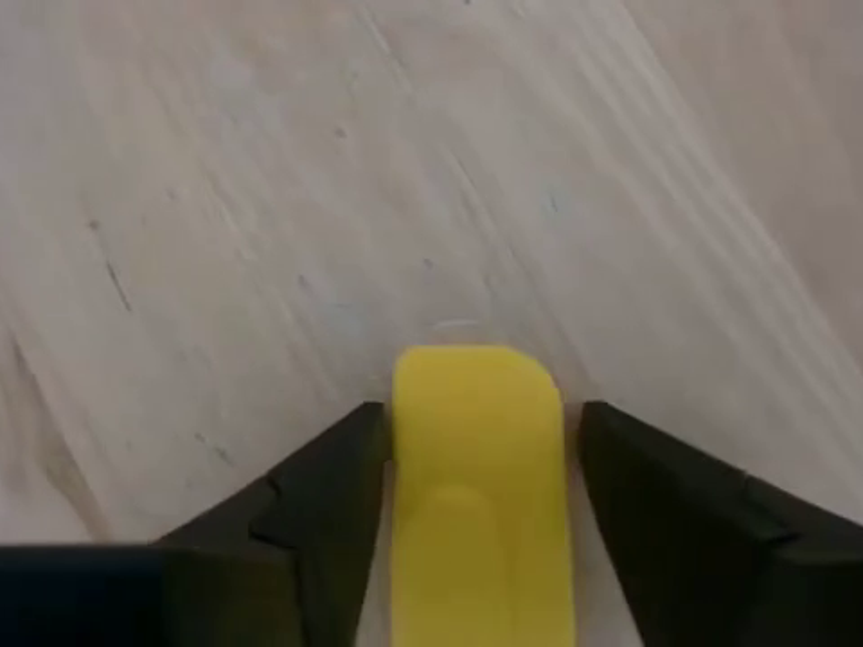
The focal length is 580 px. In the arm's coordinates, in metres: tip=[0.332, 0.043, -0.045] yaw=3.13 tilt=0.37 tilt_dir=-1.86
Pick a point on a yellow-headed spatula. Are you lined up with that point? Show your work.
Yellow-headed spatula: pixel (479, 486)
Spot straight below the gripper: (479, 423)
Error right in the picture ≈ -0.003 m
Error up in the picture ≈ -0.009 m
Picture right, in the arm's axes = (cos(yaw), sin(yaw)) = (cos(3.13), sin(3.13)) = (-1.000, 0.012)
Picture up, in the arm's axes = (-sin(yaw), cos(yaw)) = (-0.012, -1.000)
Move = error right · picture right + error up · picture up = -0.003 · (-1.000, 0.012) + (-0.009) · (-0.012, -1.000) = (0.003, 0.009) m
Target = tip + move = (0.332, 0.043) + (0.003, 0.009) = (0.335, 0.052) m
Length of the move = √(0.003² + 0.009²) = 0.009 m
Lined up (within 0.02 m)? 0.009 < 0.02, so yes
